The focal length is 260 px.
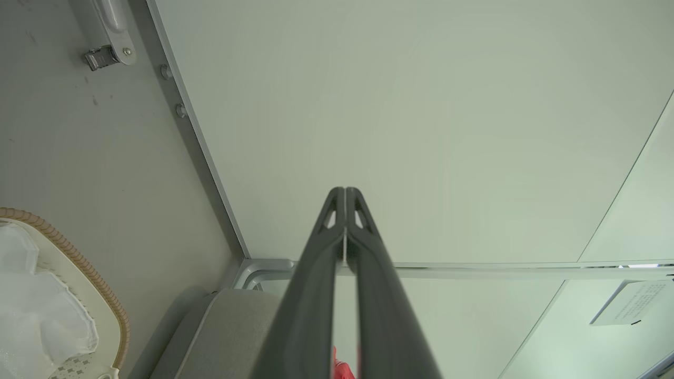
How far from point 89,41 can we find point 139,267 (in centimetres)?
47.0

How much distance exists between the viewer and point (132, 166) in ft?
1.80

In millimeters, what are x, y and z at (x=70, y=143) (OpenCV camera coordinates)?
(-467, -64, 423)

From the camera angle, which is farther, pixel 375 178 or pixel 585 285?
pixel 585 285

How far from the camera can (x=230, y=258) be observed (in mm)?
937

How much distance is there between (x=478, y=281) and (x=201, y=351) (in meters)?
0.84

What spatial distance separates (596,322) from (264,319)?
119.2 centimetres

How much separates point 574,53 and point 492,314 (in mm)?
894

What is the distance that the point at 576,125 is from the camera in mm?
552

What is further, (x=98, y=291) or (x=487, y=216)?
(x=487, y=216)

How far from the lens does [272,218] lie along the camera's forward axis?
80.3 cm

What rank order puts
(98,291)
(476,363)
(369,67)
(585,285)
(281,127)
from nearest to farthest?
(98,291)
(369,67)
(281,127)
(585,285)
(476,363)

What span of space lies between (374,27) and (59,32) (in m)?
0.56

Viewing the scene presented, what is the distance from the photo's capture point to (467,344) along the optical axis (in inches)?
41.78

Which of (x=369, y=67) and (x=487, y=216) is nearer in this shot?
(x=369, y=67)

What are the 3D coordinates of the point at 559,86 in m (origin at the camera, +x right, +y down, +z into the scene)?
(0.467, -0.198, 0.516)

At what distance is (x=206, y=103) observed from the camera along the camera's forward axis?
0.62 metres

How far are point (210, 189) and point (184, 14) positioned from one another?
0.50 m

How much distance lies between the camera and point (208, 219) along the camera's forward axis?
0.81 m

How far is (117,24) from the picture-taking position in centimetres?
42.4

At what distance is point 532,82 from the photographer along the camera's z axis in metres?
0.52

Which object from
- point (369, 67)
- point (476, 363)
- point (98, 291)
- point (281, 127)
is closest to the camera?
point (98, 291)

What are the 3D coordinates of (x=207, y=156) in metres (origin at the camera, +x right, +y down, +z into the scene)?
(-0.361, -0.067, 0.706)
